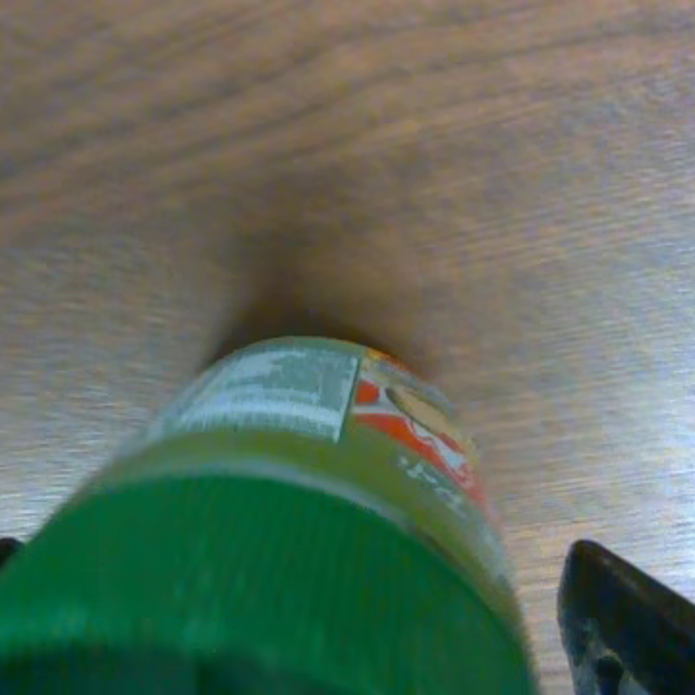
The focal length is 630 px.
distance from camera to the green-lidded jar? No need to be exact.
6 cm

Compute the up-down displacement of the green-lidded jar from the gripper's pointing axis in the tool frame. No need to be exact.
3 cm up

